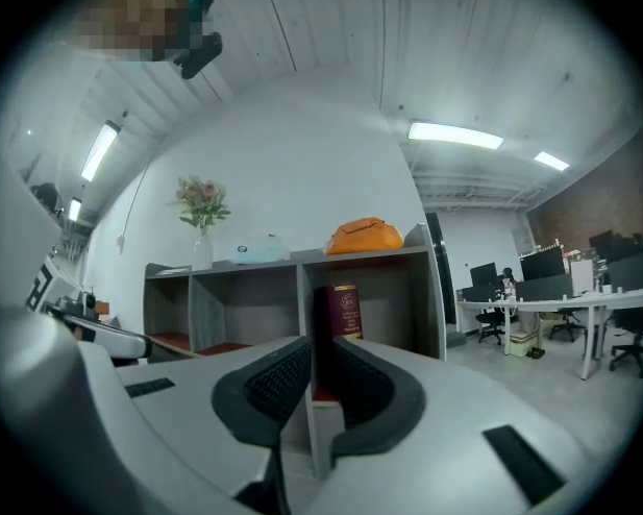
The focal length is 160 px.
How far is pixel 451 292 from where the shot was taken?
2.577 m

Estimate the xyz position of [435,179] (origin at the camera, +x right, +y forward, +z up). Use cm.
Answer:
(192.6, 218.4, 132.6)

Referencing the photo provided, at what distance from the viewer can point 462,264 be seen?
2.637m

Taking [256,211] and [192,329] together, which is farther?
[256,211]

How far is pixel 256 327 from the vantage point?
1.378 ft

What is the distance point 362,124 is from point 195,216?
73.0 cm

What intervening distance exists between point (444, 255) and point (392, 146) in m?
3.251

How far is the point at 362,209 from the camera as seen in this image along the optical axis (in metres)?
0.455

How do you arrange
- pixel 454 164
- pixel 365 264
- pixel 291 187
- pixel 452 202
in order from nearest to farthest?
pixel 365 264
pixel 291 187
pixel 454 164
pixel 452 202

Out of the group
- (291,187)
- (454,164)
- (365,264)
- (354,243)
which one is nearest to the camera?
(354,243)

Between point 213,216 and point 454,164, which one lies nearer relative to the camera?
point 213,216

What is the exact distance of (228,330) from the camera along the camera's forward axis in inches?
16.96

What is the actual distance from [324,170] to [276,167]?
0.195 meters

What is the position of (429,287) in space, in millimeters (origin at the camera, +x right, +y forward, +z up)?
(212, 269, -57)

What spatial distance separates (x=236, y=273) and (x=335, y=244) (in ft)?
0.810

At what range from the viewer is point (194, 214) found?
0.400 meters

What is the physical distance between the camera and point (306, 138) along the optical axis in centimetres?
57.1

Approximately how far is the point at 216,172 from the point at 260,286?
2.029ft

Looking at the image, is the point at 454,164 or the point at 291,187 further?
the point at 454,164

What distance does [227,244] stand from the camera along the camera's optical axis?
0.506 meters

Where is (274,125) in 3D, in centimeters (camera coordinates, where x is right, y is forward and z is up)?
(-23.4, 63.8, 66.1)

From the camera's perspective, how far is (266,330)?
1.355ft

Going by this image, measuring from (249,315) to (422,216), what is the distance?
599mm
